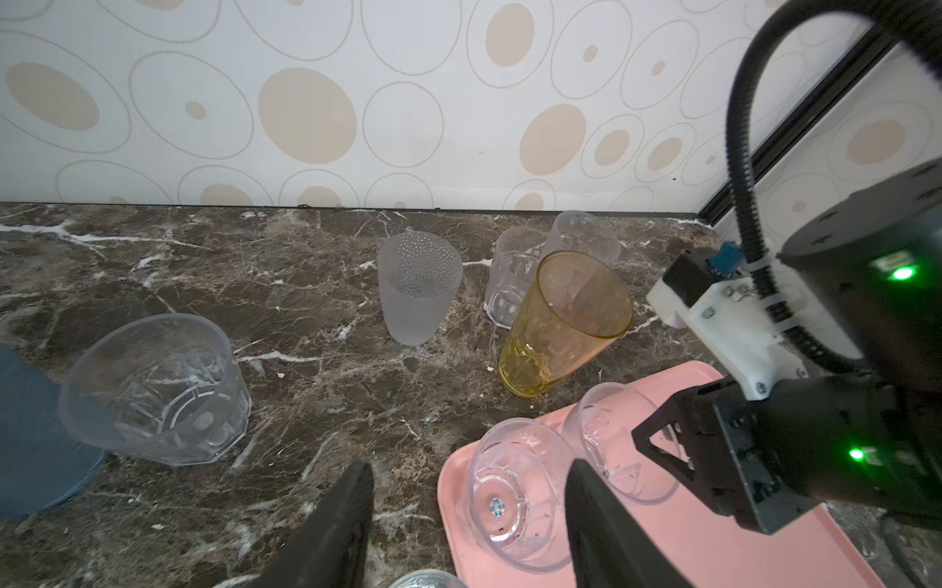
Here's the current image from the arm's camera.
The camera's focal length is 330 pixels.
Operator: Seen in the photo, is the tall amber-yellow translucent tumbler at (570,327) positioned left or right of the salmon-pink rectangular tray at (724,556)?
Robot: Left
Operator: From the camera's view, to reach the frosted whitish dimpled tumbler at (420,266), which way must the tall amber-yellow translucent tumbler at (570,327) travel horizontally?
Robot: Left
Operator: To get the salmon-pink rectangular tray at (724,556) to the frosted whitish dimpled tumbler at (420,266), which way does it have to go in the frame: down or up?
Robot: Up
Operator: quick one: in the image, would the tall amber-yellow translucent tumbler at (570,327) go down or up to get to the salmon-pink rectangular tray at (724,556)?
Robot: Down
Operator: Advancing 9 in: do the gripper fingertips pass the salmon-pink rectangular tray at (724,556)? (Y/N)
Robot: Y
